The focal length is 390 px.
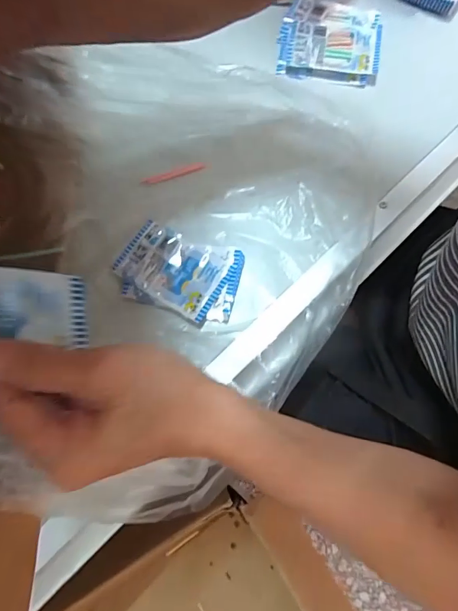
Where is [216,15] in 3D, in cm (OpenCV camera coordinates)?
(-0.9, -20.5, 26.5)

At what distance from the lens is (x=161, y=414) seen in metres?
0.195

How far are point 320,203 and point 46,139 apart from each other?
0.277m

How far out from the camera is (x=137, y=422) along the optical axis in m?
0.191

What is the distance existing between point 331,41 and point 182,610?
2.936 feet

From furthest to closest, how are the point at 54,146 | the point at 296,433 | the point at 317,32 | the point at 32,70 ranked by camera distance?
the point at 317,32
the point at 54,146
the point at 32,70
the point at 296,433

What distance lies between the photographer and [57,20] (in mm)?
246

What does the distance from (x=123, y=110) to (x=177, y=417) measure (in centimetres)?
31.6

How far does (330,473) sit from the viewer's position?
225 mm

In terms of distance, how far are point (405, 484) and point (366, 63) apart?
43.5 centimetres

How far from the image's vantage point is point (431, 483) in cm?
25.5

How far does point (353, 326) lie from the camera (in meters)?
0.474

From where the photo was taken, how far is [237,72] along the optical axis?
38.9cm

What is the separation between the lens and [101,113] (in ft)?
1.220

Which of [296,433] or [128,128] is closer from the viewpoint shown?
[296,433]

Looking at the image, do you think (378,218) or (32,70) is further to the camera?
(378,218)

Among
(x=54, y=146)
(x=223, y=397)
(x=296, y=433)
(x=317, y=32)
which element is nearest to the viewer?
(x=223, y=397)

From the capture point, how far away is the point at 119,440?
7.45 inches

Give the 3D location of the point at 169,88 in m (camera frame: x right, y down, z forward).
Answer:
(-0.058, -0.214, 0.372)

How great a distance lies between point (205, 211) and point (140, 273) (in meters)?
0.092

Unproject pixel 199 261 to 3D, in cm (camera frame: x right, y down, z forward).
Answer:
(-2.9, -4.4, 37.5)

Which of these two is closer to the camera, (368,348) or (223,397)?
(223,397)

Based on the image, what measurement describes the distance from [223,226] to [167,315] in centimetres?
10.5
